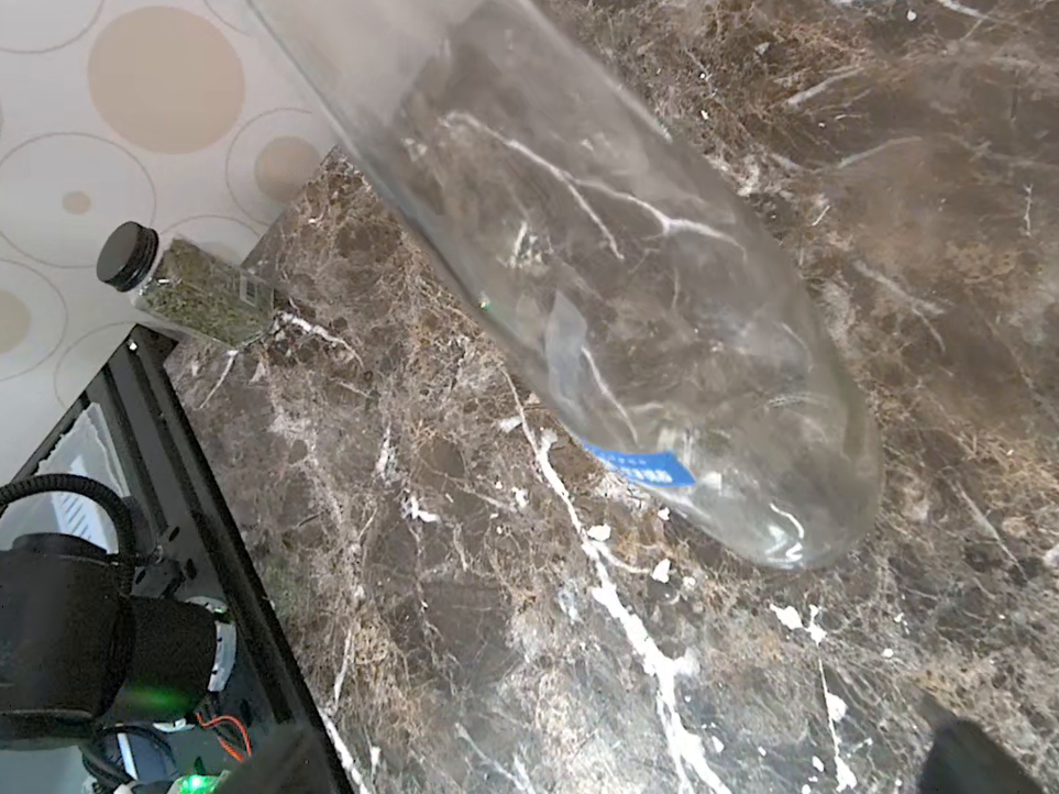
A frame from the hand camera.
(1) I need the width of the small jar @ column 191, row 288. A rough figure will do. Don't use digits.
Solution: fifty-four millimetres
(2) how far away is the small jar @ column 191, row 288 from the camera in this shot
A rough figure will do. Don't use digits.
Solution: five hundred five millimetres
